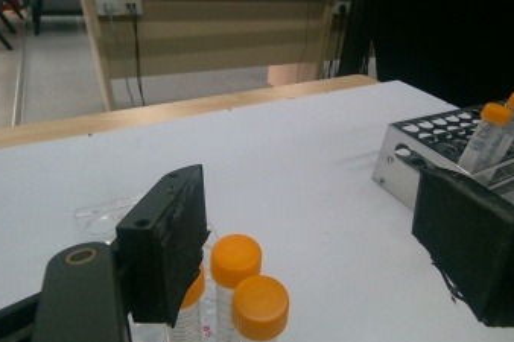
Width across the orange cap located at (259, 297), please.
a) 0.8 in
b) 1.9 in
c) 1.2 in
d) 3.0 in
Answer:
a) 0.8 in
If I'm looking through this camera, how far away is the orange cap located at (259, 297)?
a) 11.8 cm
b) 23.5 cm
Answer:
a) 11.8 cm
